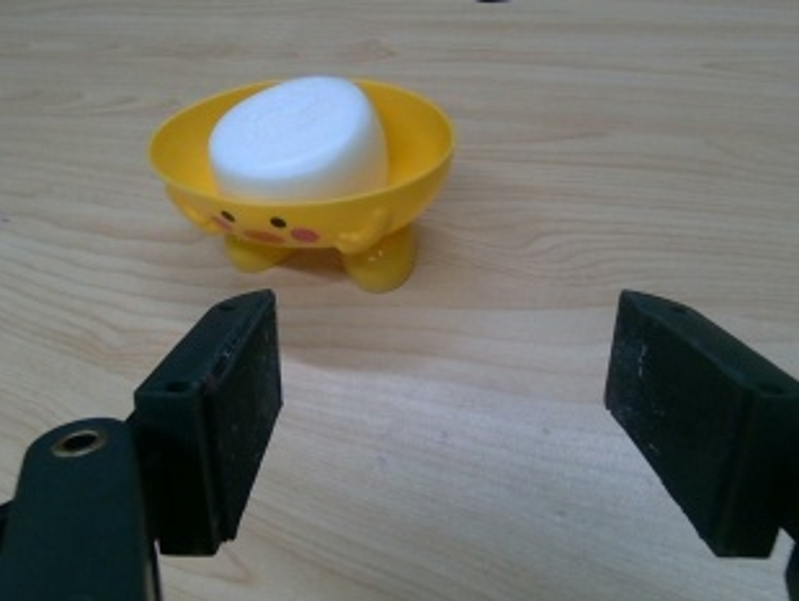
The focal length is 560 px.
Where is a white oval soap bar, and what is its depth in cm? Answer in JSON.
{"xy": [300, 137], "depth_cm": 19.8}
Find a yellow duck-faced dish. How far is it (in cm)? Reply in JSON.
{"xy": [305, 205], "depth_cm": 18.4}
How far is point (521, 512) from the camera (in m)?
0.170
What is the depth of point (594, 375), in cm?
19.2
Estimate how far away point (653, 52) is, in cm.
29.9
